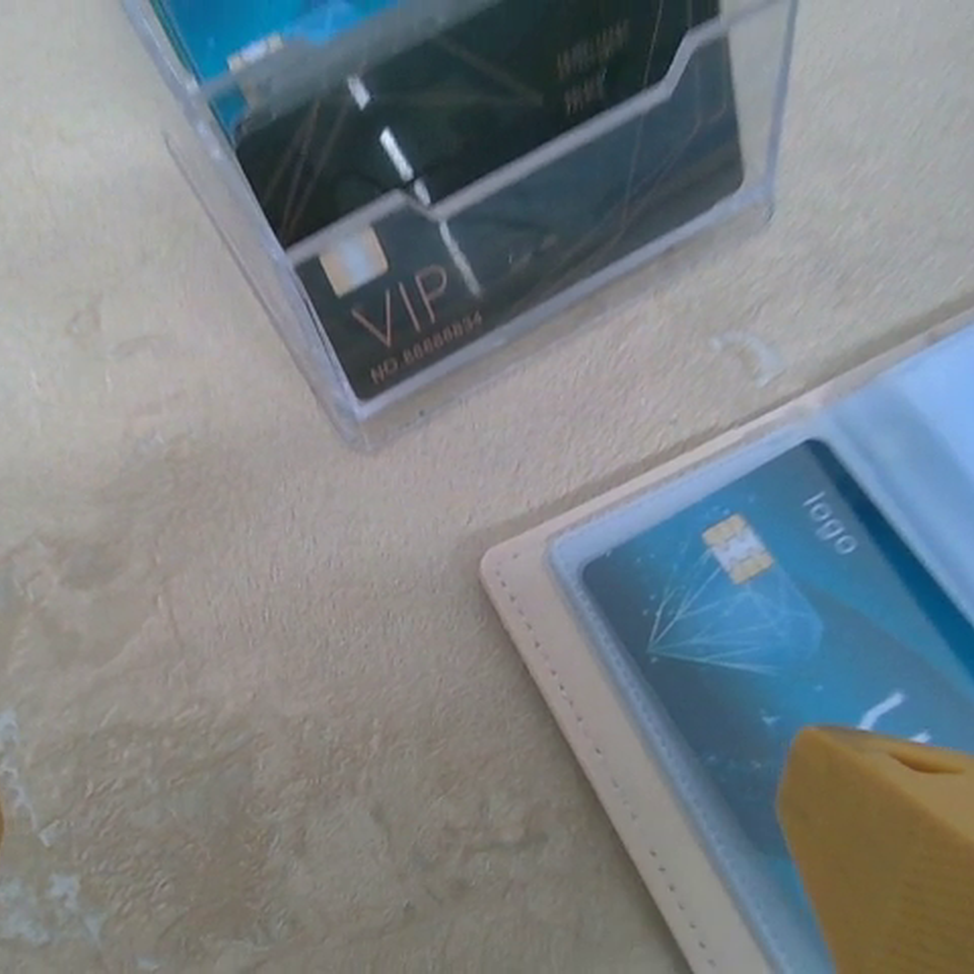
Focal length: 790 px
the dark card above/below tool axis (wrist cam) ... 60 mm up
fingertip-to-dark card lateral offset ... 29 mm right
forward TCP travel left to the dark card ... 79 mm
